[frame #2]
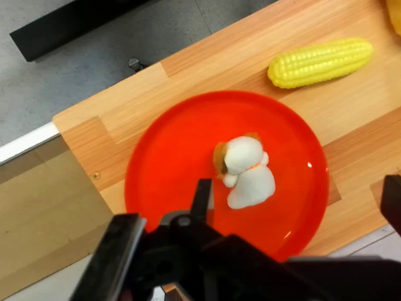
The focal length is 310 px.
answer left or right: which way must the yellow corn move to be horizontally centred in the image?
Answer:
left
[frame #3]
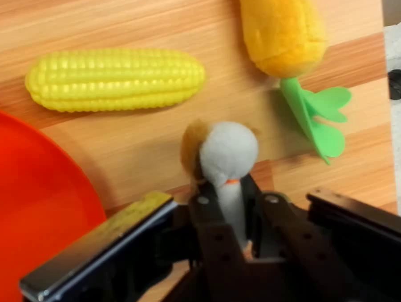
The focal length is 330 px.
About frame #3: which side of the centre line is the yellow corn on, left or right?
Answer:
left
